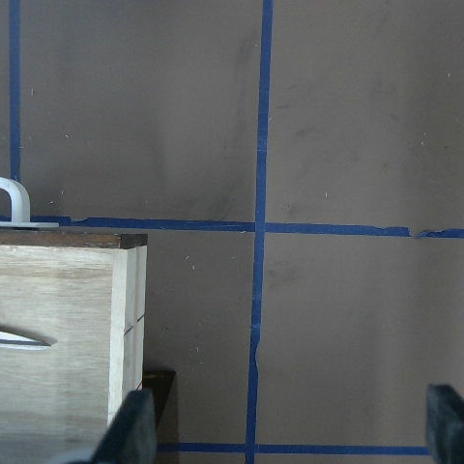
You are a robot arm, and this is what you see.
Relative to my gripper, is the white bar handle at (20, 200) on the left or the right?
Left.
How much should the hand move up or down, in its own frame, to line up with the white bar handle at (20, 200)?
Up by 6 cm.
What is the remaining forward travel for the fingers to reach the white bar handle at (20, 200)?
15 cm.
